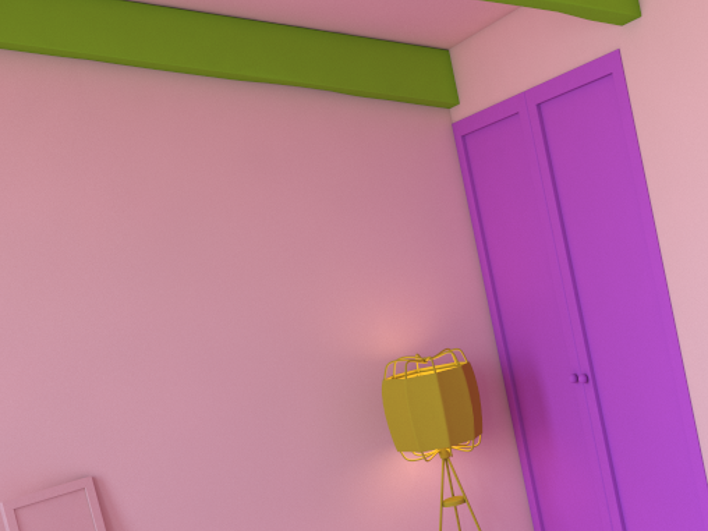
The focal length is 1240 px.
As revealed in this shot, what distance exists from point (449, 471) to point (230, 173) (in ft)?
5.75

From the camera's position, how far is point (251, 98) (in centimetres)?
600

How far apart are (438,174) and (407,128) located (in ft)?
0.92

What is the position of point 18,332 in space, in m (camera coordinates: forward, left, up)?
(5.60, 1.46, -0.29)

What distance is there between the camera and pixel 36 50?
5647mm

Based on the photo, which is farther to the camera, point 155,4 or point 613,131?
point 155,4

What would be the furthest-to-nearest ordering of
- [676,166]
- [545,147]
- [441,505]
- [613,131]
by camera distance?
1. [441,505]
2. [545,147]
3. [613,131]
4. [676,166]

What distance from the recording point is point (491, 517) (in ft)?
20.5

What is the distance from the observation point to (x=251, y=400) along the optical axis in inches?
232

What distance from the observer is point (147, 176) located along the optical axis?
5815 millimetres

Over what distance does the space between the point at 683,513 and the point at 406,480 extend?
62.2 inches

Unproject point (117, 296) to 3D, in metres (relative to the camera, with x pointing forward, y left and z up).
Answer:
(5.74, 1.06, -0.14)

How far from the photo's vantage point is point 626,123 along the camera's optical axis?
15.7ft

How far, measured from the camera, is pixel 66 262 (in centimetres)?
568

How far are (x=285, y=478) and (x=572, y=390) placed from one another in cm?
142

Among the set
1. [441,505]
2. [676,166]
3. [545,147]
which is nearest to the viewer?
[676,166]

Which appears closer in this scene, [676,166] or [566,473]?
[676,166]

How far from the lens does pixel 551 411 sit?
5.92m

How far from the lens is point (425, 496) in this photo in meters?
6.13

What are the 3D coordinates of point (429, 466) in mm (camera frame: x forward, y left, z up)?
(6150, -379, -997)

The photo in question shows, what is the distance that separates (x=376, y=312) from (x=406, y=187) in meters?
0.65

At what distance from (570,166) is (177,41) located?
74.8 inches

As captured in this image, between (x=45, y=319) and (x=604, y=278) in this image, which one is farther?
(x=45, y=319)
